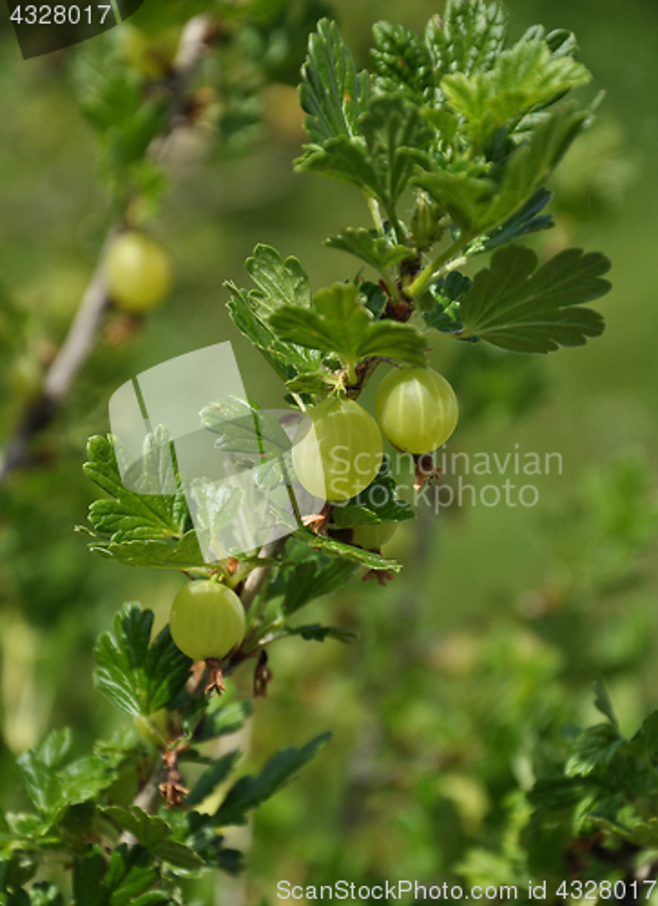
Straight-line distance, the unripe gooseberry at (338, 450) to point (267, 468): 1.3 cm.
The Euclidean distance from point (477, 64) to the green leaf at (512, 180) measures 3.4 cm.
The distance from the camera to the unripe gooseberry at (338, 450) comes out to 17.0 cm.
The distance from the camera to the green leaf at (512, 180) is 16.0 cm.
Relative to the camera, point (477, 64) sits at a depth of 18.3 cm.
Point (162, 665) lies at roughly 19.6 cm from the camera.
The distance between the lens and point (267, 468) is 17.7 cm.
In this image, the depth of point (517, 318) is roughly 17.7 cm.
